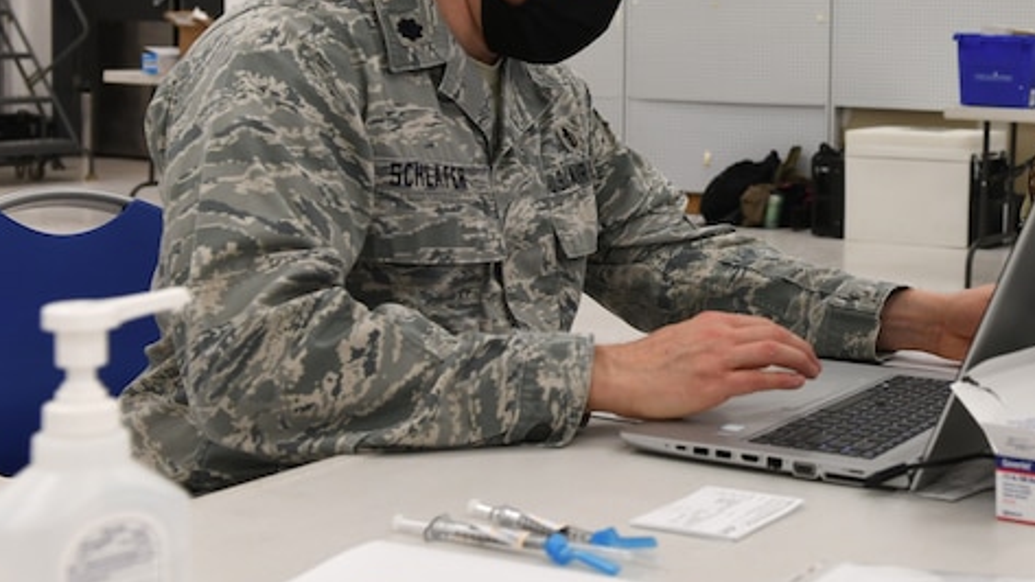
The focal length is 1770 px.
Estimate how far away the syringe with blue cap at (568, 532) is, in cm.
114.0
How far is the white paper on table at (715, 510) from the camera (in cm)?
123.4
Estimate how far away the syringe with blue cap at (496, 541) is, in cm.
112.4
